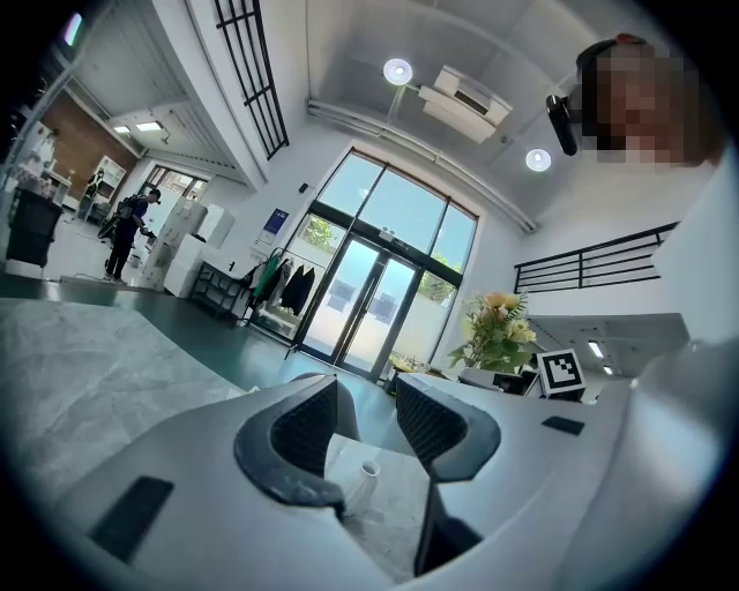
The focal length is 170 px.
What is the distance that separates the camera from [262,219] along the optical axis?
9.243 ft

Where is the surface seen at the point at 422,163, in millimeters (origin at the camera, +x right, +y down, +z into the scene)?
(1248, -3008, 3454)

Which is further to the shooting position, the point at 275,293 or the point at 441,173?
the point at 441,173

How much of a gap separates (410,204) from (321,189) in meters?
1.979

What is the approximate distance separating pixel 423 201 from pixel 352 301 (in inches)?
111.93

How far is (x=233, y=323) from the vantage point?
2482 millimetres

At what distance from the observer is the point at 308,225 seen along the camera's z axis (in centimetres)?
326.4

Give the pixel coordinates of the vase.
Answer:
(366, 478)

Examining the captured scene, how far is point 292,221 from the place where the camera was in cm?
290.8

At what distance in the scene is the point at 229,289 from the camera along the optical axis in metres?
2.322

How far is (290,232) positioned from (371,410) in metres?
3.217

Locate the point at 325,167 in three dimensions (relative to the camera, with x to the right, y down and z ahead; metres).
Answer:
(-0.896, -2.556, 3.108)

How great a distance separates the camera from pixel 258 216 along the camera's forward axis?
2809 mm

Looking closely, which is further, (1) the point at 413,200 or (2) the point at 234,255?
(1) the point at 413,200

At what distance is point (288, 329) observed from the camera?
3.134 metres

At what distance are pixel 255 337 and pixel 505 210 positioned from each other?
597.9 cm

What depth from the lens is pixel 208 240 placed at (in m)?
2.374
